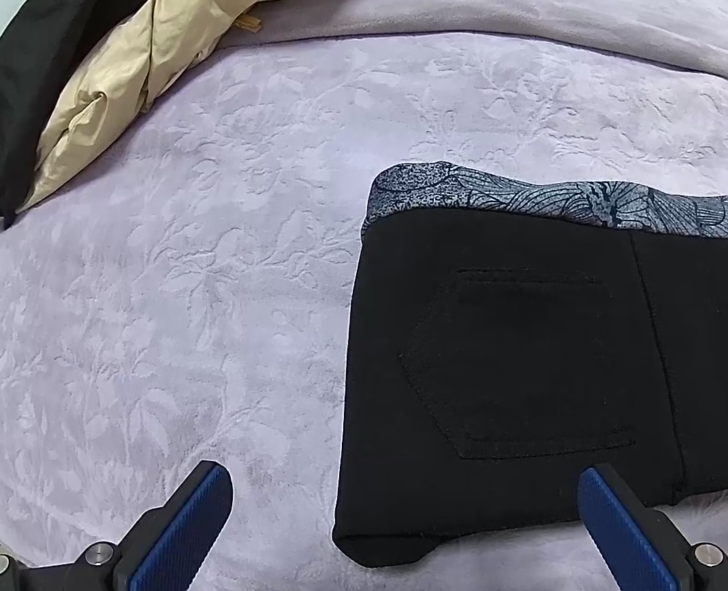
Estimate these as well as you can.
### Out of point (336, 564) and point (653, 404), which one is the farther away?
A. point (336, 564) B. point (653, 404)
A. point (336, 564)

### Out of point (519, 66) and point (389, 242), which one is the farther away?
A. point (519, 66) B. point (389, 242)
A. point (519, 66)

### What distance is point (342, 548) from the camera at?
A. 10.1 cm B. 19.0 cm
B. 19.0 cm

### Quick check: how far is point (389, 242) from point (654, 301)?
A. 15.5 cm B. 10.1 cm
A. 15.5 cm

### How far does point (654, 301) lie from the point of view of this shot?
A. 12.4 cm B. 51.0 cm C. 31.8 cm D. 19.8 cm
D. 19.8 cm

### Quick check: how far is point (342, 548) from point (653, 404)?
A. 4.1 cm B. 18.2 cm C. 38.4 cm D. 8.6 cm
B. 18.2 cm

